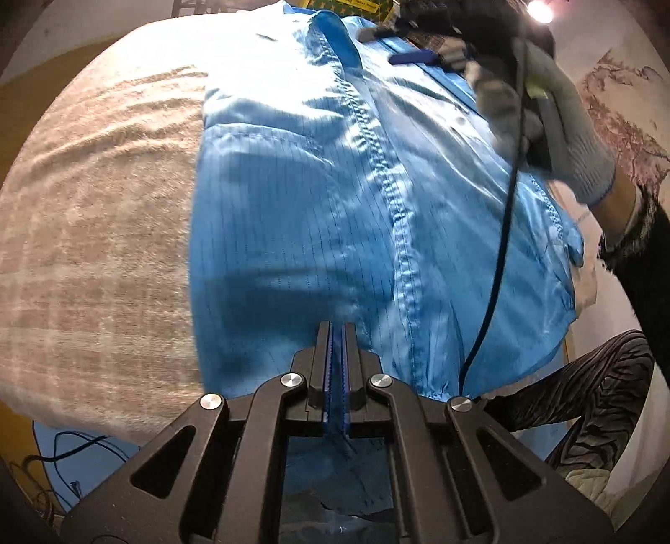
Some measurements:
Question: Compute the depth of point (437,109) in camera coordinates.
Answer: approx. 30.8 cm

Question: I'd like to know how much farther point (497,379) is than point (124,336) from where the camera is.
Answer: approx. 6.6 cm

Question: How much farther off is point (363,297) than point (279,368)?
Answer: approx. 2.7 cm

